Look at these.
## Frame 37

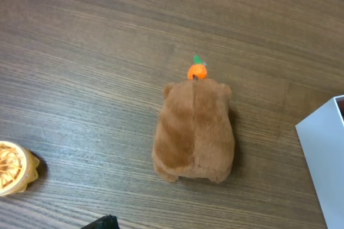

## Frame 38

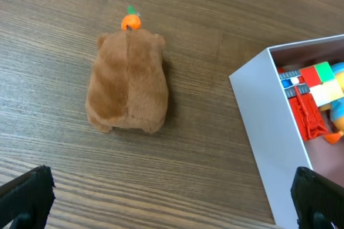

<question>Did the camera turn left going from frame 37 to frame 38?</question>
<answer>no</answer>
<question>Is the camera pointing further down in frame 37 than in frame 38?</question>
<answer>no</answer>
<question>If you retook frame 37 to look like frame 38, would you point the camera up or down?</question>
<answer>down</answer>
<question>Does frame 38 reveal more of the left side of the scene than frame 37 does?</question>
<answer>no</answer>
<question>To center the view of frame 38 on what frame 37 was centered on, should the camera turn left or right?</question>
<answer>left</answer>
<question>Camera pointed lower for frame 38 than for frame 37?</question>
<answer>yes</answer>
